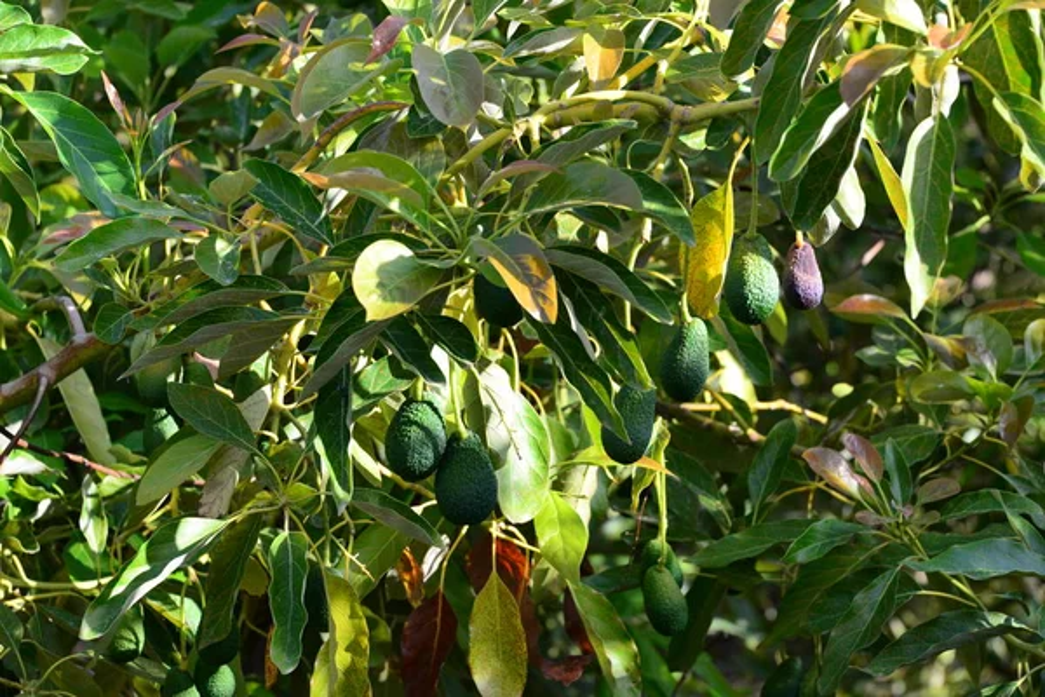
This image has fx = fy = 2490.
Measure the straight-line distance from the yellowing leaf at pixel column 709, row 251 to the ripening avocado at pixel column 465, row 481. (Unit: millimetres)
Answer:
376 mm
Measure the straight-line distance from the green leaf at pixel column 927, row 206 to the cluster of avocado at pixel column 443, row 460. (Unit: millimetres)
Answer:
579 mm
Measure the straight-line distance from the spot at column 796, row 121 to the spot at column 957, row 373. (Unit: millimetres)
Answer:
974 mm
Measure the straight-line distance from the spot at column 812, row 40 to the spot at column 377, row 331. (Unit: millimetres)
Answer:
539 mm
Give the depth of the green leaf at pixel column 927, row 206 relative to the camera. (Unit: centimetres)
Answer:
256.0 cm
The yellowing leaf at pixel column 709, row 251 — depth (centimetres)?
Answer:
272.9 cm
